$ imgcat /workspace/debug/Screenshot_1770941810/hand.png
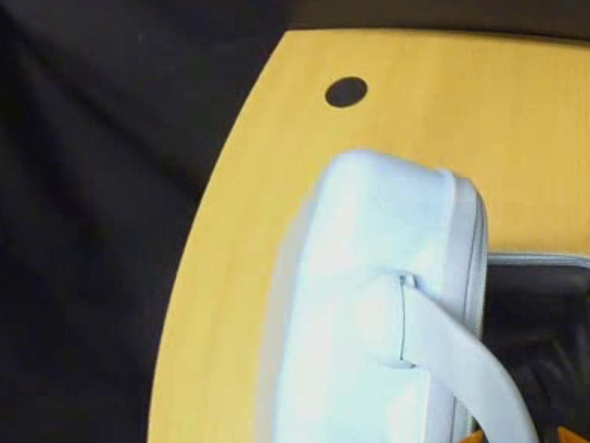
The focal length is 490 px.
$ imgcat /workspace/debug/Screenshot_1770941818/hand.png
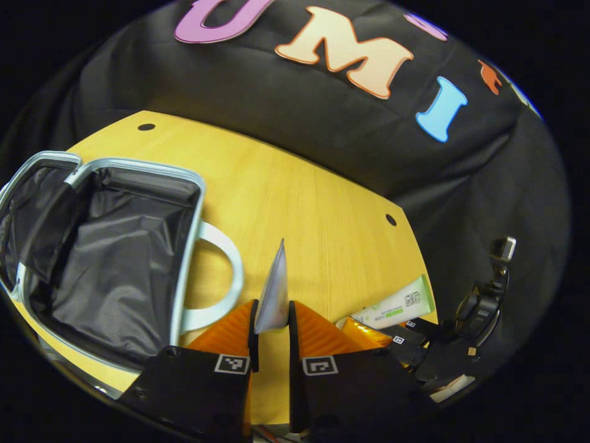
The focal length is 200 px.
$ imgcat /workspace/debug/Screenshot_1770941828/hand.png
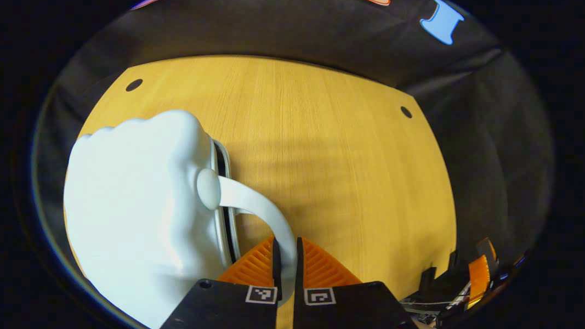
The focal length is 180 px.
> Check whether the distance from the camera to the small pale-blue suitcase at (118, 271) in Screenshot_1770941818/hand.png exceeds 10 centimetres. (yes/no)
Yes.
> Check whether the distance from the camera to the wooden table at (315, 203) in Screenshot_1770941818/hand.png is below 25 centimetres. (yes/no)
No.
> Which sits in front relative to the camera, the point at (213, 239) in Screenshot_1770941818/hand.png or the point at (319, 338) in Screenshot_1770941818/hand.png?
The point at (319, 338) in Screenshot_1770941818/hand.png.
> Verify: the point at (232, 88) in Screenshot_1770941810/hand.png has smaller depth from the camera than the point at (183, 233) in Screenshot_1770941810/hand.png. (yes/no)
Yes.
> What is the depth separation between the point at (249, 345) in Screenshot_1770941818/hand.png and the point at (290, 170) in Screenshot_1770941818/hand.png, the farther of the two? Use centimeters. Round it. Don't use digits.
Forty-five centimetres.
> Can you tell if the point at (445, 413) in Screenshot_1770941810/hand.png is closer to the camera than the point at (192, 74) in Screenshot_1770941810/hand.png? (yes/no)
Yes.
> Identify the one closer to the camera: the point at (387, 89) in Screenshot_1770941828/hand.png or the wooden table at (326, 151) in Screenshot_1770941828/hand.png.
The wooden table at (326, 151) in Screenshot_1770941828/hand.png.
